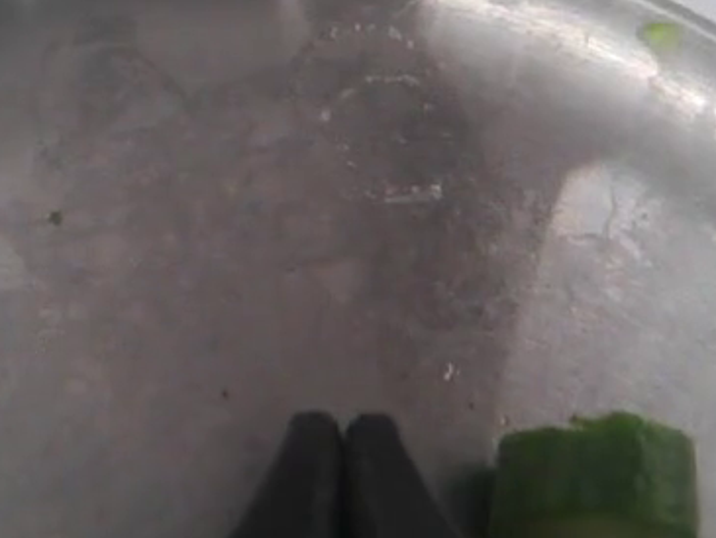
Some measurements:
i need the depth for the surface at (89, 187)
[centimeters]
Around 14.3 cm.
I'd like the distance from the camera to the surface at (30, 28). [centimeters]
Around 14.6 cm.
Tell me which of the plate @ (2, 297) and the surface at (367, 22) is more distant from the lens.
The surface at (367, 22).
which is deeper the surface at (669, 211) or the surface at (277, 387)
The surface at (669, 211).
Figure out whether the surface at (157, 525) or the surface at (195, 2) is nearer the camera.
The surface at (157, 525).
